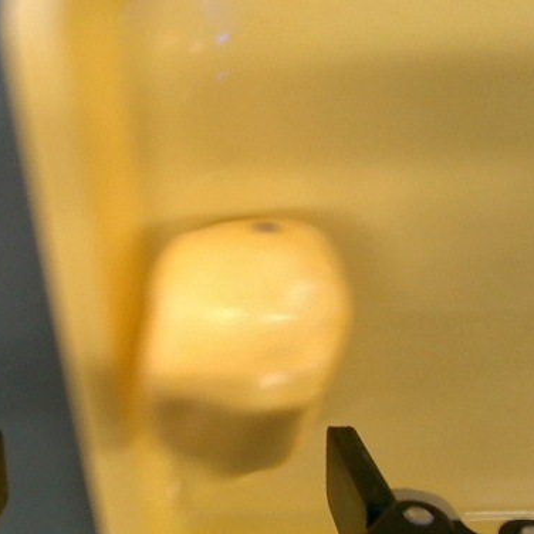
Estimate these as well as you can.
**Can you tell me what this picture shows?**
A blurry, rounded yellowish object sits inside a yellow tray or bin, with dark gripper parts at the bottom edge.

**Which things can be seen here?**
Rounded yellowish object, yellow container, dark gripper parts, grey surface

**left or right to line up w/ the point at x=242, y=337? Reply in plain English.**
Right, judging by the image.

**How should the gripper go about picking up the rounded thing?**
Grip it gently around its sides, since its surface looks smooth and may be slippery.

